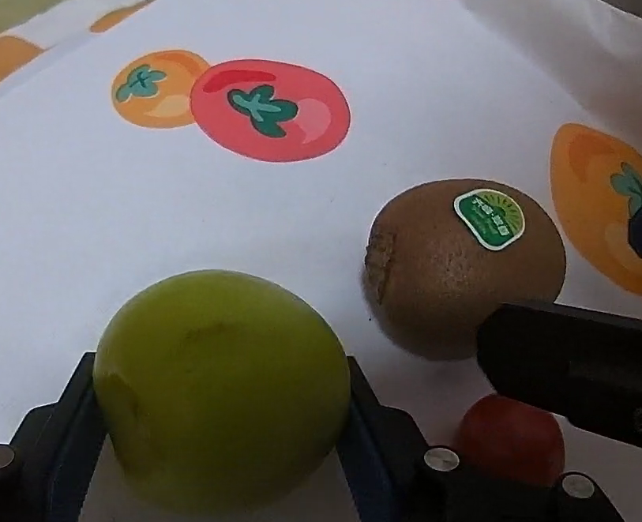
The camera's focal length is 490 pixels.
the surface at [383, 306] depth from viewpoint: 127 mm
the surface at [84, 342] observed depth: 122 mm
the surface at [360, 483] z-depth: 86 mm
the surface at [192, 369] to the surface at [208, 460] straight line: 16 mm
distance from camera to the surface at [514, 310]: 83 mm
